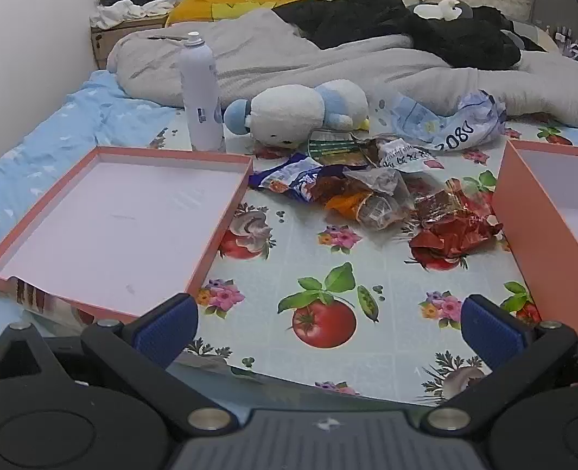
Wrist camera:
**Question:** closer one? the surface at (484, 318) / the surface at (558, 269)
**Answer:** The surface at (484, 318).

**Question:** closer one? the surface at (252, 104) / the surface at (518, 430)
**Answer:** The surface at (518, 430).

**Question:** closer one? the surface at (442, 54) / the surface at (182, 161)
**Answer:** The surface at (182, 161).

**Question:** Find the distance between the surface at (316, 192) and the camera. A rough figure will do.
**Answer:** Approx. 577 mm.

